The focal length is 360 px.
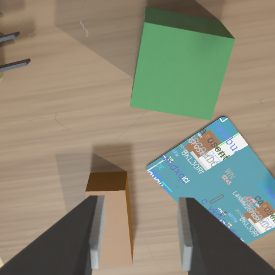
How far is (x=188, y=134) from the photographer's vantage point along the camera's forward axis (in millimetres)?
196

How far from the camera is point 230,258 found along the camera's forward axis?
0.086 m

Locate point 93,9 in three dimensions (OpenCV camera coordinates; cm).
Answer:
(-2.0, -5.9, 16.6)

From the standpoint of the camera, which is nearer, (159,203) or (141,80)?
(141,80)

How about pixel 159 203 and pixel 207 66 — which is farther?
pixel 159 203

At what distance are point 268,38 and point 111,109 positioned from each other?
3.30 inches

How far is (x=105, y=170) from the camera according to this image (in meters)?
0.209

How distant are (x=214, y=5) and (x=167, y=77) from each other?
1.84 inches

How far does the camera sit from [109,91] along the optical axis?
186 mm

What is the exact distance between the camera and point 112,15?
16.7 centimetres

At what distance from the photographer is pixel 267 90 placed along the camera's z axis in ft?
0.597

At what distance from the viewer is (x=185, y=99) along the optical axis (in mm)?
149

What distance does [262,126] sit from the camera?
7.55 inches

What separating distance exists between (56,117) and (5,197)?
0.215 ft

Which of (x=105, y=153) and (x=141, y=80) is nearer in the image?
(x=141, y=80)

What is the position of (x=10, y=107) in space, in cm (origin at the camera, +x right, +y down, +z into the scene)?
(-6.7, -1.6, 19.1)

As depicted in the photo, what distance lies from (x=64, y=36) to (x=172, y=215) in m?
0.122
